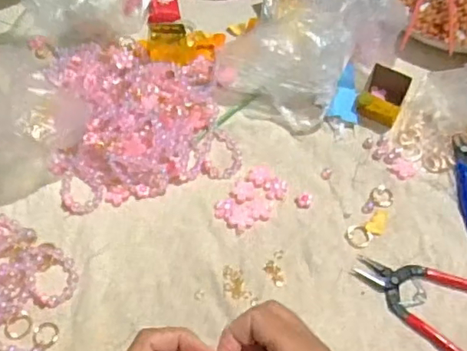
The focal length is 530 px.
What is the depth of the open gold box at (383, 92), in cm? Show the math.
Endpoints: (393, 69), (371, 121)
Physical size ≈ 6.1 cm
Size in pixels = √((393 − 371)² + (121 − 69)²) = 56 px
Depth = focal length × physical size ÷ size in pixels = 530 × 6.1 ÷ 56 = 57.7 cm
